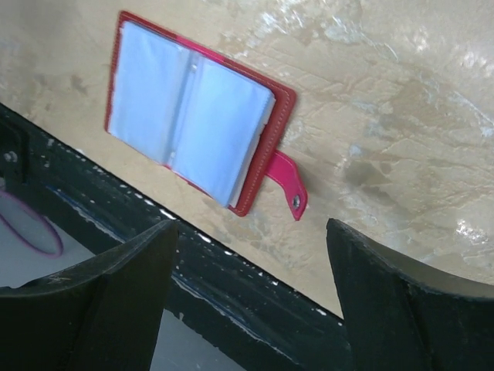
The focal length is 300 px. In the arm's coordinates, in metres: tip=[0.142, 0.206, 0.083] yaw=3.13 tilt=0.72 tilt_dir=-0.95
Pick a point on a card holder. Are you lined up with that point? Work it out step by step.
Card holder: at (201, 114)
Where the gripper would land if lowered vertically: (291, 194)
Offset right in the image ≈ -0.074 m
Offset up in the image ≈ 0.047 m
Image right, in the arm's axes = (cos(yaw), sin(yaw)) = (cos(3.13), sin(3.13)) = (-1.000, 0.012)
Image up, in the arm's axes = (-sin(yaw), cos(yaw)) = (-0.012, -1.000)
Move = offset right × image right + offset up × image up = -0.074 × (-1.000, 0.012) + 0.047 × (-0.012, -1.000) = (0.073, -0.048) m
New position = tip + move = (0.142, 0.206) + (0.073, -0.048) = (0.215, 0.158) m
Length of the move = √(0.073² + (-0.048)²) = 0.087 m
Lined up (within 0.02 m)? 0.087 ≥ 0.02, so no
